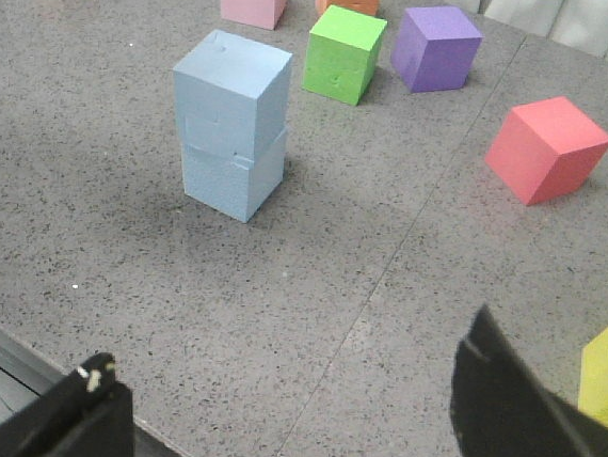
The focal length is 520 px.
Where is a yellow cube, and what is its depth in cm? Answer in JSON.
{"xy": [602, 356], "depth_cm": 34.1}
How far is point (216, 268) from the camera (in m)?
0.39
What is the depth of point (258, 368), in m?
0.34
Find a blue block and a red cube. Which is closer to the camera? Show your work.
Blue block: at (232, 81), depth ≈ 33.6 cm
Red cube: at (547, 147), depth ≈ 42.5 cm
Depths: 33.6 < 42.5
Answer: blue block
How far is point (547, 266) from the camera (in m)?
0.42
